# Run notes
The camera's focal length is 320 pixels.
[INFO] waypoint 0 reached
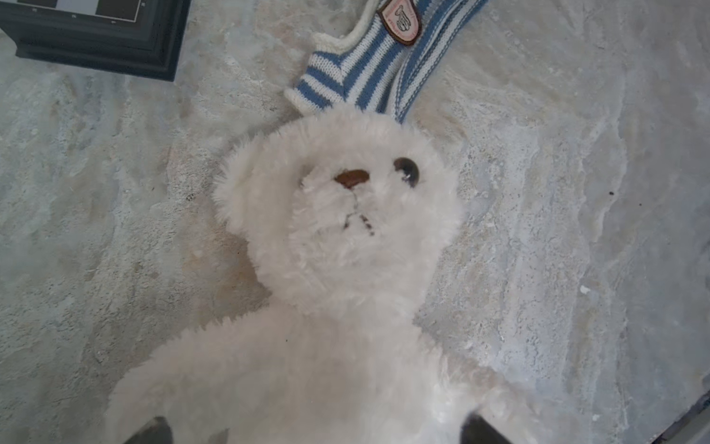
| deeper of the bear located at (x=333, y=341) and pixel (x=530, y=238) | pixel (x=530, y=238) |
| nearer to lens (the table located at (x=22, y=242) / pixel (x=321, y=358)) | pixel (x=321, y=358) |
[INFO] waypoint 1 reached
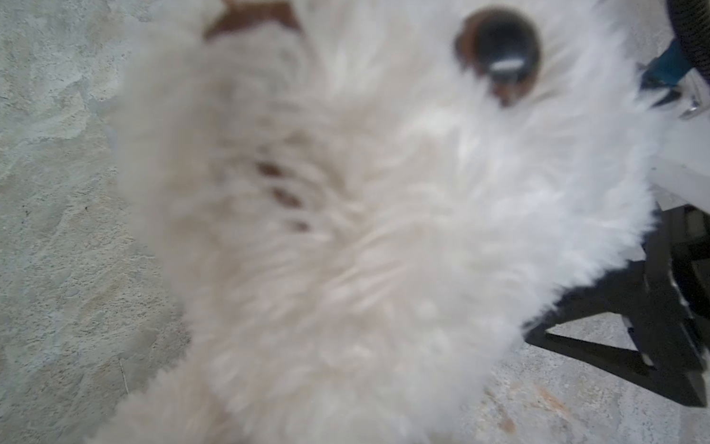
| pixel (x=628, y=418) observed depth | 10 inches |
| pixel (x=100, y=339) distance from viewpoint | 7 inches |
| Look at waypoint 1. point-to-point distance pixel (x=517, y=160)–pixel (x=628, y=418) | 12 inches |
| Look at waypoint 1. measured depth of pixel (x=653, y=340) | 7 inches |
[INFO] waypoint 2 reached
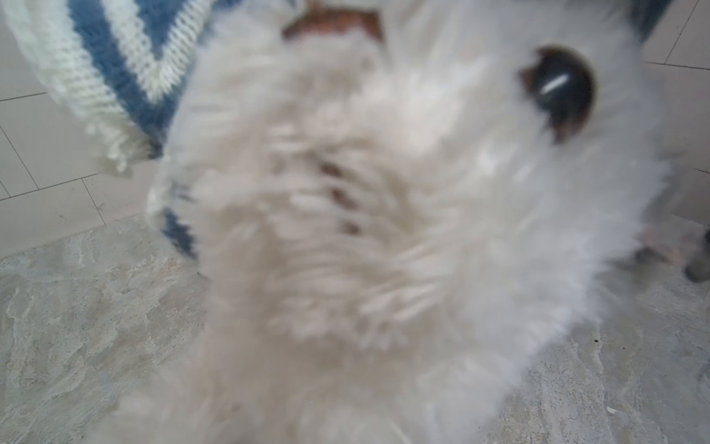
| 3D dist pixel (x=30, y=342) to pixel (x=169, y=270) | 7 inches |
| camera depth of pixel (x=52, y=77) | 3 inches |
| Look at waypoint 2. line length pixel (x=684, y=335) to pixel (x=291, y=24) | 20 inches |
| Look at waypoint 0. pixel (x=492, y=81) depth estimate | 11 inches |
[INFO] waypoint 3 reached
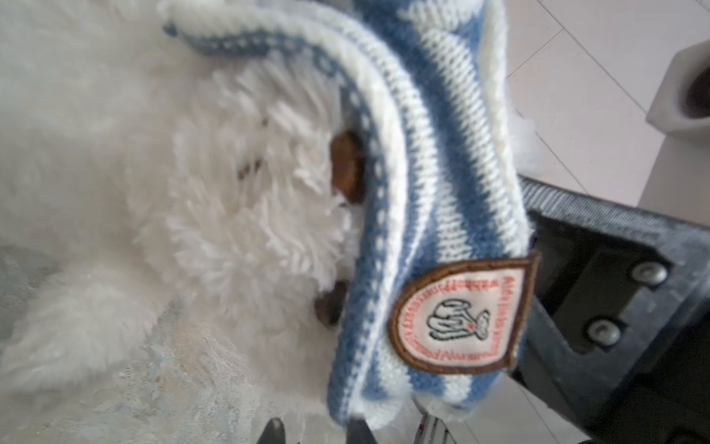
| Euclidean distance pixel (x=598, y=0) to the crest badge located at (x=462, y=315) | 28 inches |
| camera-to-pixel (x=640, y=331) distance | 4 inches |
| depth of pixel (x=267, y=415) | 13 inches |
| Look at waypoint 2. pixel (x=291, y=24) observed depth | 2 inches |
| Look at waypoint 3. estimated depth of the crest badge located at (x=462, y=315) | 3 inches |
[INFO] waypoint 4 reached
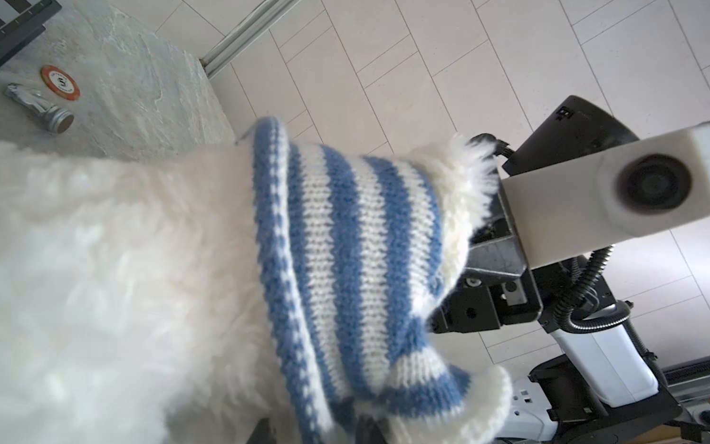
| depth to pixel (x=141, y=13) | 23 inches |
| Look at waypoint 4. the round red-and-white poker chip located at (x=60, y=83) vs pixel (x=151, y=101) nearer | the round red-and-white poker chip located at (x=60, y=83) |
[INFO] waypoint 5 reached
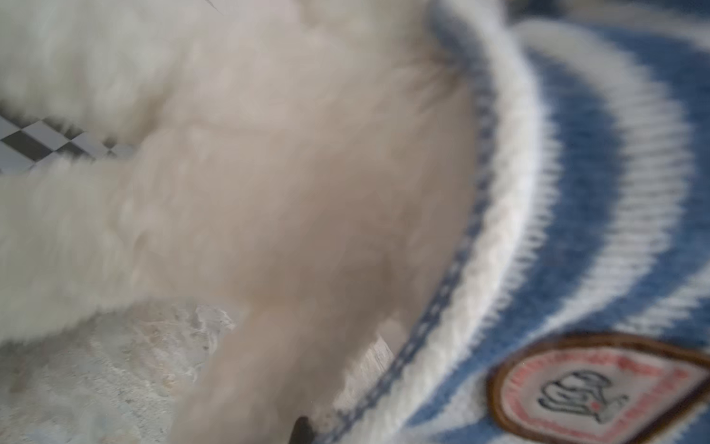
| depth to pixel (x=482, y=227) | 2 inches |
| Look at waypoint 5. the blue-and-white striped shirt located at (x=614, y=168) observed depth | 2 inches |
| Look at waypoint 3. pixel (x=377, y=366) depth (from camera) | 3 inches |
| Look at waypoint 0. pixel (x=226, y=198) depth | 8 inches |
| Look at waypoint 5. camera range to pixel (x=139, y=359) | 10 inches |
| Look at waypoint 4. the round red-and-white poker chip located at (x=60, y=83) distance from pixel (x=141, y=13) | 13 inches |
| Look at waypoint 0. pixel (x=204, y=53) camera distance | 10 inches |
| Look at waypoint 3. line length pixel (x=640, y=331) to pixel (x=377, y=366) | 3 inches |
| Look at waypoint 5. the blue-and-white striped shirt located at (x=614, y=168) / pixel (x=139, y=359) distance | 13 inches |
